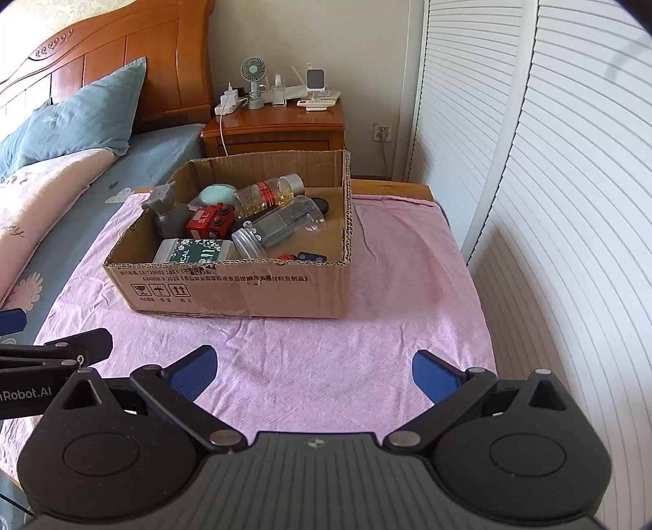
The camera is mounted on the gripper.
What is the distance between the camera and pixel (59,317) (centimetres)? ~31 cm
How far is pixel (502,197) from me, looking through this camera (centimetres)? ~51 cm
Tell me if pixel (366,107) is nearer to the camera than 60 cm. No
